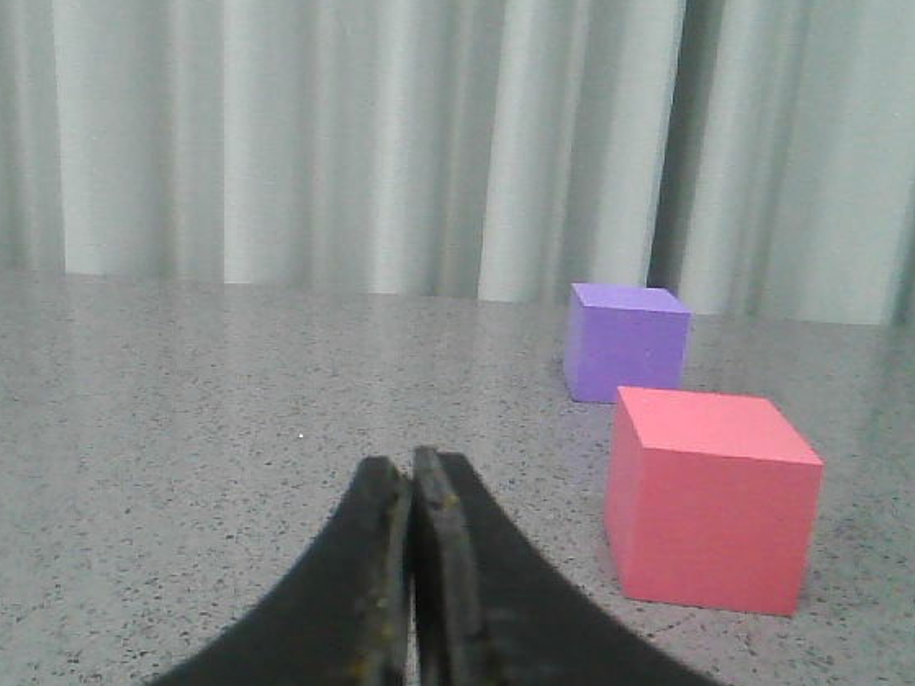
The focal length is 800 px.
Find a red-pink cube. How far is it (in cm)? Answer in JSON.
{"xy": [714, 480], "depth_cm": 27.9}
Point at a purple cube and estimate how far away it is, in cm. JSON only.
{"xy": [627, 329], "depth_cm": 47.0}
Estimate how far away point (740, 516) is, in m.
0.281
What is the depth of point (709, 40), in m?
0.664
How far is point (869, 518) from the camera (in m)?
0.364
